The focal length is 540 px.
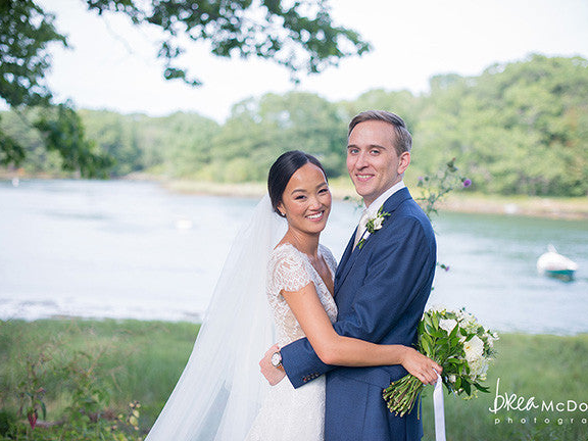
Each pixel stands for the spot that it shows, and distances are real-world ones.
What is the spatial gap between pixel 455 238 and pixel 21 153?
31.0 m

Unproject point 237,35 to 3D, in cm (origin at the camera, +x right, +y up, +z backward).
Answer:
(-72, 235, -689)

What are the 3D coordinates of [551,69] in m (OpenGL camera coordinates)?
(23.33, 13.63, -48.59)

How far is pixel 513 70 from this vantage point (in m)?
51.4

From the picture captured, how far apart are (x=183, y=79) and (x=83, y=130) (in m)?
2.92

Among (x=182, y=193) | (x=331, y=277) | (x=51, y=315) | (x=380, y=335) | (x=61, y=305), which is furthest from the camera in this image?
(x=182, y=193)

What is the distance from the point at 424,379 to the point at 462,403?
3993 mm

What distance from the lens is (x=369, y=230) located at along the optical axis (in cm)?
248

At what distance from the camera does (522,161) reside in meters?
46.0

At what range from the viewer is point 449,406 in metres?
5.68

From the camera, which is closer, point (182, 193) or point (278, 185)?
point (278, 185)

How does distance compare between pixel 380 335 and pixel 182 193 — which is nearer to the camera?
pixel 380 335

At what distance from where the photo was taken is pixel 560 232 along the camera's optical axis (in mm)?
38753

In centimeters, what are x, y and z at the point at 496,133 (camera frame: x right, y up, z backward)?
(1825, 786, -4843)

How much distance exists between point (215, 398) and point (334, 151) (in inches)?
1839

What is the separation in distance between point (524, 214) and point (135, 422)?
1849 inches

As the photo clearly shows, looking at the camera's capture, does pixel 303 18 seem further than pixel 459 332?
Yes

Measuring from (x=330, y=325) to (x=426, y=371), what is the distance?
1.49ft

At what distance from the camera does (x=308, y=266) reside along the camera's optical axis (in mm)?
2589

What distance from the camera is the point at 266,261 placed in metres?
2.93

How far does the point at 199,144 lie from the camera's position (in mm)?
66406

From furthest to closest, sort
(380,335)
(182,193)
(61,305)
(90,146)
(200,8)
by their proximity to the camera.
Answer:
(182,193)
(61,305)
(90,146)
(200,8)
(380,335)

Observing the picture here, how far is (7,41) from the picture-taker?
898 centimetres
